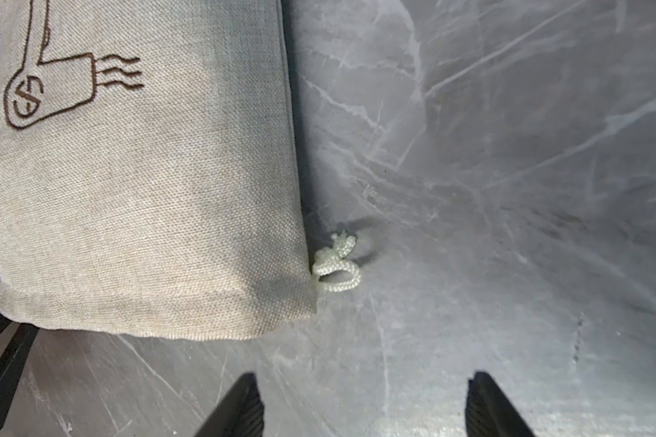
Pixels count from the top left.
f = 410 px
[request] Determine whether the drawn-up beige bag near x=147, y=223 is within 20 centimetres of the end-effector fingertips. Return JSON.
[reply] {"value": true}
